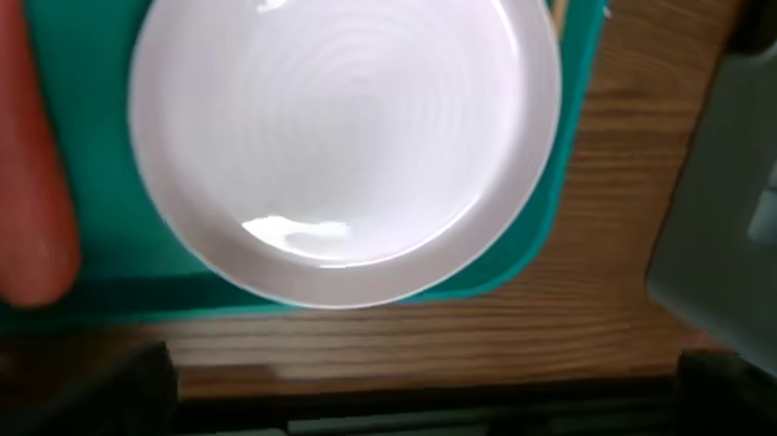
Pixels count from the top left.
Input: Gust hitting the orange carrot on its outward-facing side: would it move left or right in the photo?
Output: right
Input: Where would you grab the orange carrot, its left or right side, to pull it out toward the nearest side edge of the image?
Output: left
